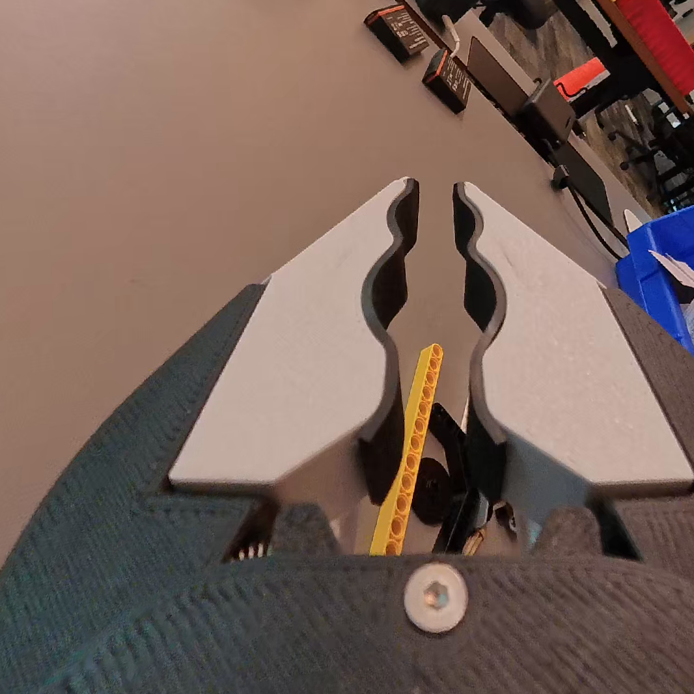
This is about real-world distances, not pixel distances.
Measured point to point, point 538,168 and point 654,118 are 4255mm apart.
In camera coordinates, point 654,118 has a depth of 3614mm.
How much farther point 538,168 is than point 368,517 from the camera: 260mm.
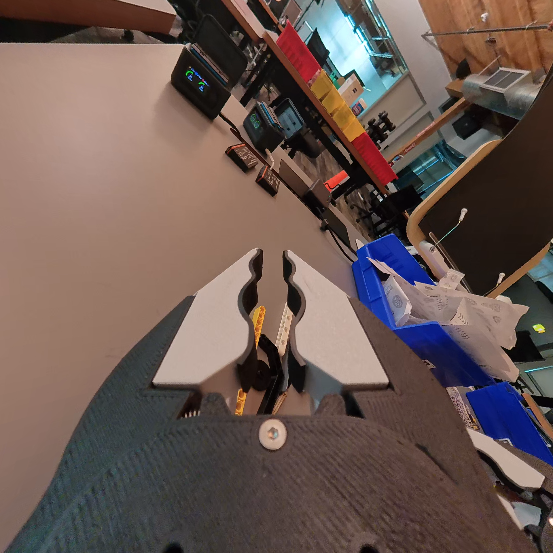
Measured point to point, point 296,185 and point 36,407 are 509mm apart.
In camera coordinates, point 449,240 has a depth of 470mm.
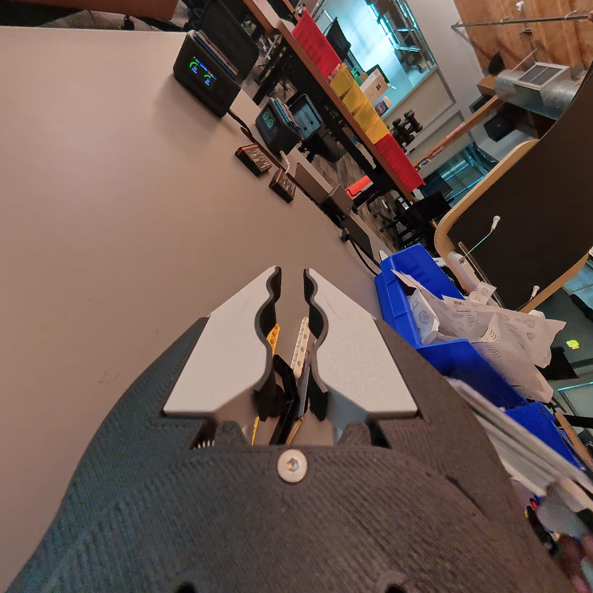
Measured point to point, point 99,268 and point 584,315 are 7365mm apart.
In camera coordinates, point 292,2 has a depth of 3291mm.
